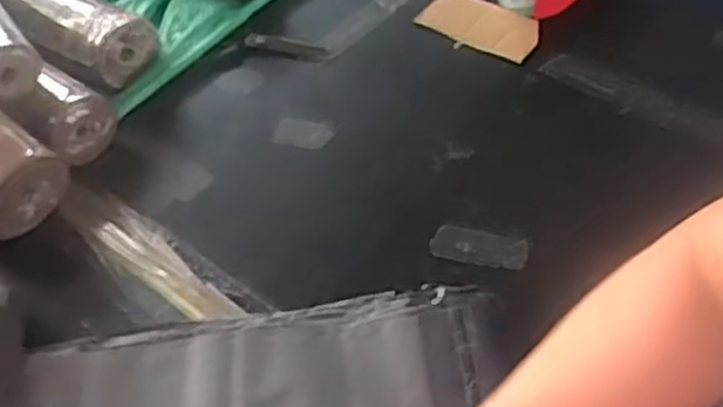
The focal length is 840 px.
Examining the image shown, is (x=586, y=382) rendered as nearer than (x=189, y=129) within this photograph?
Yes

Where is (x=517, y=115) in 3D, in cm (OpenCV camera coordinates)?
(17.9, -10.1, 95.3)

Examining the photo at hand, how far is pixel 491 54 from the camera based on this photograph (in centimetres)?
103.8

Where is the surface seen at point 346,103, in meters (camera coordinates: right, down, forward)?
(-0.018, -0.120, 1.009)

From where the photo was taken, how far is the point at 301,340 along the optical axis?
0.768 metres

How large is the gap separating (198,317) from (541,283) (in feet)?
1.106

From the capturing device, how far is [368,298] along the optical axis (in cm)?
80.3

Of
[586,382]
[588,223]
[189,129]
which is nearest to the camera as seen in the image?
[586,382]

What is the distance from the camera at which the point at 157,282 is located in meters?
0.832

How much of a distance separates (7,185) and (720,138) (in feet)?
2.444

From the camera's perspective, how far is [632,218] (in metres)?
0.874

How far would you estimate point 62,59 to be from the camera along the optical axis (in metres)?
0.994

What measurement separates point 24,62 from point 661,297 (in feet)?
2.371

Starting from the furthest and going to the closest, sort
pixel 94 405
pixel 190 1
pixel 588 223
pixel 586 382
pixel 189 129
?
pixel 190 1 > pixel 189 129 > pixel 588 223 > pixel 94 405 > pixel 586 382

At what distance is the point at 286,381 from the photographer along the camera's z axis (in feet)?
2.424

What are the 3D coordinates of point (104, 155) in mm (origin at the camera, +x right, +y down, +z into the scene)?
(-292, -55, 969)

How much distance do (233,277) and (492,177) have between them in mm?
297

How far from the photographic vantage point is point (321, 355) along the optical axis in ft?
2.489

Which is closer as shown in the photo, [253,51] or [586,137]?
[586,137]

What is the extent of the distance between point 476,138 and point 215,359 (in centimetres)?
37.9

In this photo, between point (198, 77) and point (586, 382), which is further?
point (198, 77)

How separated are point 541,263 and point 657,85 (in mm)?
299

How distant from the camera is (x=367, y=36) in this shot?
3.561 feet
